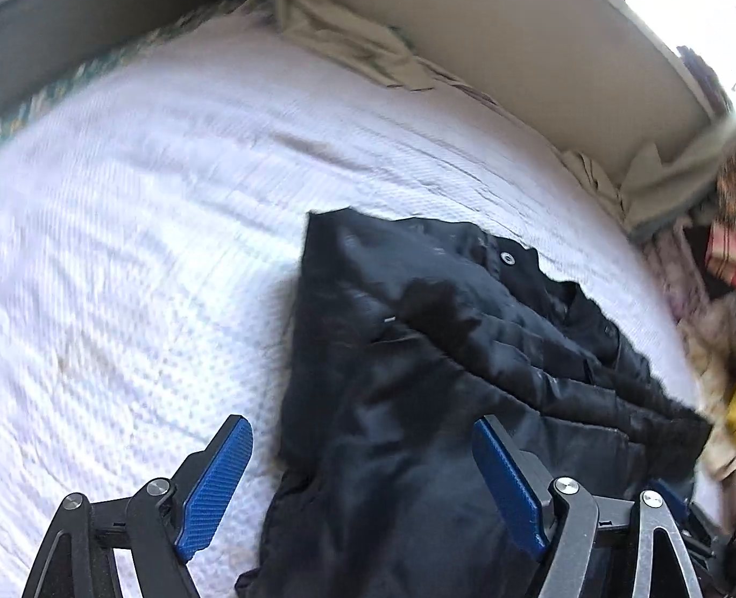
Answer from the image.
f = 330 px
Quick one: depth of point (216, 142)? Estimated at 12.6 in.
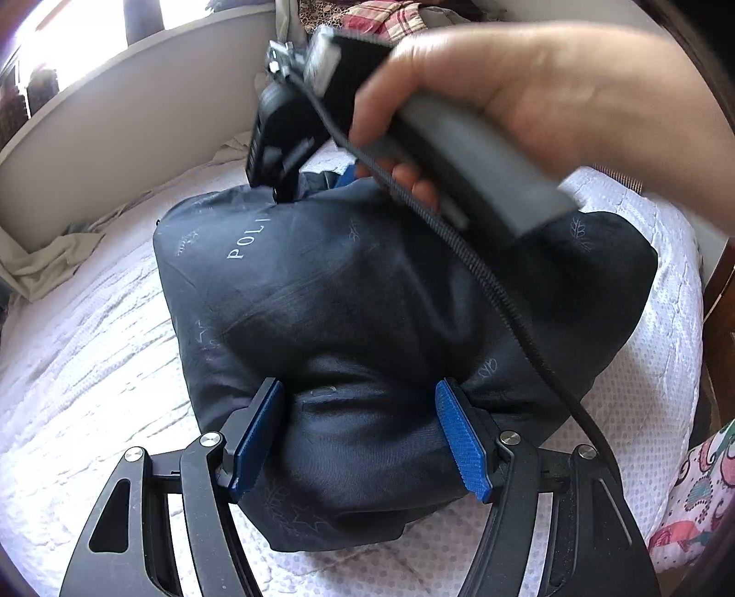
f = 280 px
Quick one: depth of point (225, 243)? Estimated at 5.4 in.
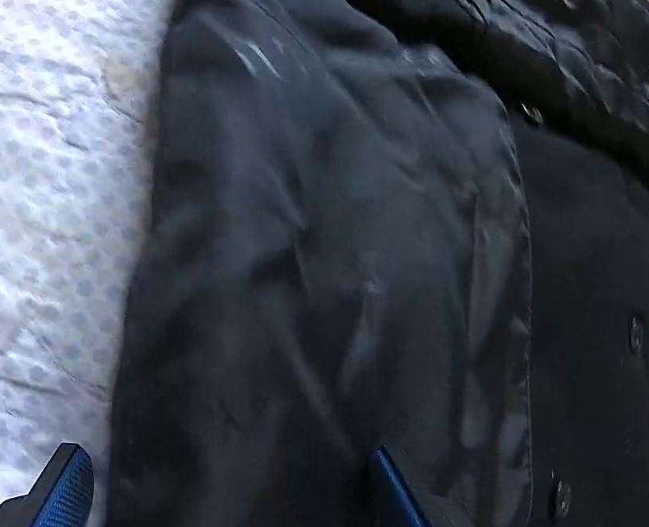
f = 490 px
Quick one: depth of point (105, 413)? Estimated at 4.1 in.
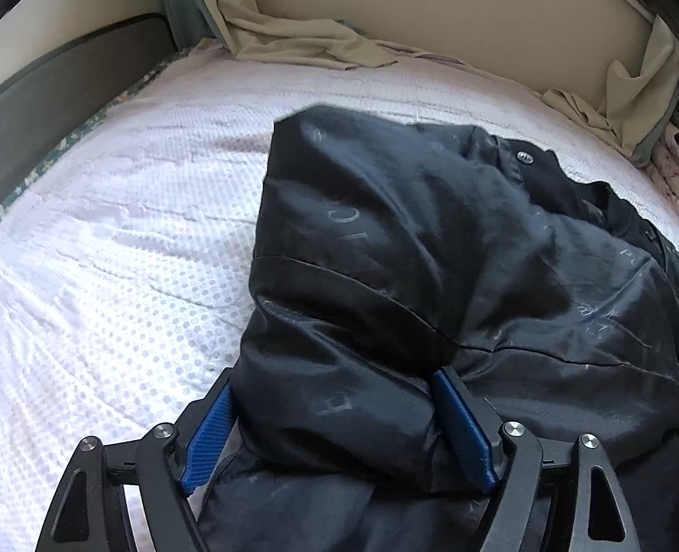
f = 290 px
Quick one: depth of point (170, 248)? Estimated at 6.7 in.
